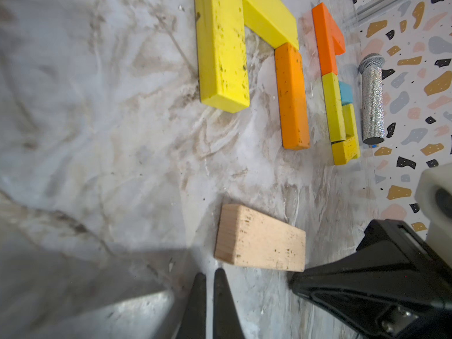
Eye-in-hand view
Q: Give the true size of the orange block at (292, 101) along its longest axis.
A: around 9.0 cm
Q: The long yellow plank at (219, 7) or the orange block at (292, 101), which one's closer?
A: the long yellow plank
